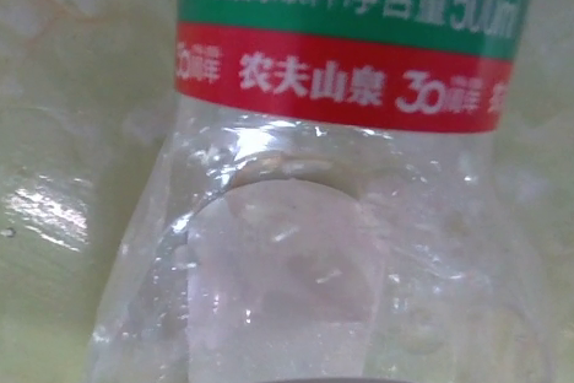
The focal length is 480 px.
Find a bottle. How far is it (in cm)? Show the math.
Location: (320, 363)
Edge pixels: (123, 244), (525, 244)
Apparent span = 525 - 123 = 402 px
Real span ≈ 9.0 cm
Distance = focal length · real span / apparent span = 480 · 9.0 / 402 = 10.7 cm
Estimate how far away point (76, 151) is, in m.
0.093
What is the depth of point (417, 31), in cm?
7.0
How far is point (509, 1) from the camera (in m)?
0.083
